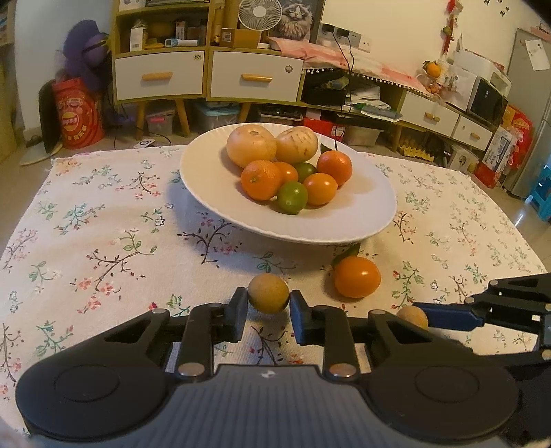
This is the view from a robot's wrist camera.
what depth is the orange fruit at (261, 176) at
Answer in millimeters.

225 millimeters

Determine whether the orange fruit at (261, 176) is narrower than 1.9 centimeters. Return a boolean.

false

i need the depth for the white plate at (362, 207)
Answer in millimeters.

236 millimeters

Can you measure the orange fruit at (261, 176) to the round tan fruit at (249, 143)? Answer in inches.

1.6 inches

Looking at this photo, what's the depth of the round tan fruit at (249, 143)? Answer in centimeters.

23.8 centimeters

